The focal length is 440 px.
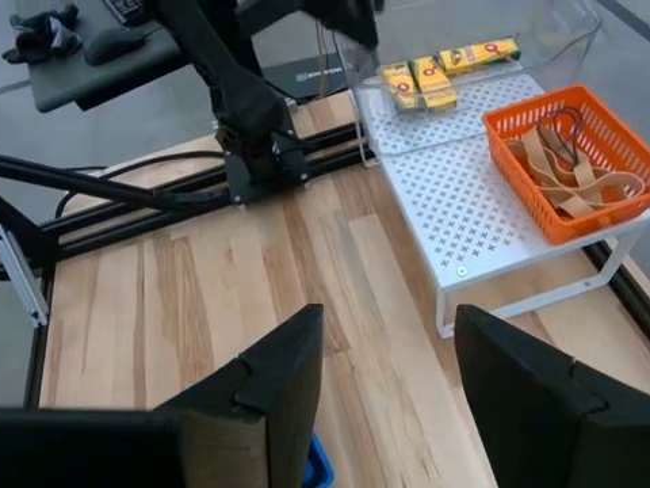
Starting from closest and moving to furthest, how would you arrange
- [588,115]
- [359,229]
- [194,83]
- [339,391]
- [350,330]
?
1. [588,115]
2. [339,391]
3. [350,330]
4. [359,229]
5. [194,83]

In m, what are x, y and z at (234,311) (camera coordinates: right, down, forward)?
(-0.120, 0.090, 0.599)

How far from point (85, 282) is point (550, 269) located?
65.8 cm

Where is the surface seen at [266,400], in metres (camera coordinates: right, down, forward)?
(-0.008, 0.022, 0.061)

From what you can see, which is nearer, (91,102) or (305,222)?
(305,222)

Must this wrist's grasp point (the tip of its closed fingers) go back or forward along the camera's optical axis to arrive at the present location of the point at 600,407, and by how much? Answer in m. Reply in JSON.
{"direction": "back", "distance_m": 0.052}

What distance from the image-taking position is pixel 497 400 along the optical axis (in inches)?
3.13

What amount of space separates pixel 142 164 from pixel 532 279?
2.177 feet

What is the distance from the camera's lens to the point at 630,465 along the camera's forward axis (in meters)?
0.047

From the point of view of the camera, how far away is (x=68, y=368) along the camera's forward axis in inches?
23.60

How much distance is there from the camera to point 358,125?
0.688 metres

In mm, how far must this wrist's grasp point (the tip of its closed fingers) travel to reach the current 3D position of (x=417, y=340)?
437

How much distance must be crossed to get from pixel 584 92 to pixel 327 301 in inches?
14.87

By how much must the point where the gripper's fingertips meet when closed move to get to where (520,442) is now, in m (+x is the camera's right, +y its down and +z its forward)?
(0.016, 0.014, -0.037)

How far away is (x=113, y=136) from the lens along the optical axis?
89.31 inches

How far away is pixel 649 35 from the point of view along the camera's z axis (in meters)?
2.033

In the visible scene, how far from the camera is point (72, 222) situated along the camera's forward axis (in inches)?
28.59

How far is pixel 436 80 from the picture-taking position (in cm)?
56.0

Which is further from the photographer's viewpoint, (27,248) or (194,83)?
(194,83)

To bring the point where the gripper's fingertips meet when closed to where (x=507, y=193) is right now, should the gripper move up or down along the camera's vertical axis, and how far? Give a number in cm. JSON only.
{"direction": "up", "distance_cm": 7.3}

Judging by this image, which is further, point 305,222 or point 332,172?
point 332,172

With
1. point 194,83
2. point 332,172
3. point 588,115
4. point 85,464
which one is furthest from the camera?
point 194,83

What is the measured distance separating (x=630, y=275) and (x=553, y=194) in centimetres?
18.3

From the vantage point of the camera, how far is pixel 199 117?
2188 mm

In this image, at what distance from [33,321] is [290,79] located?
1.575 meters

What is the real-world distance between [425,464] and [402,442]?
3.1 centimetres

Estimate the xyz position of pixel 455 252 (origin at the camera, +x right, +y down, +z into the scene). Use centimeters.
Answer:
(12.8, 0.9, 42.4)
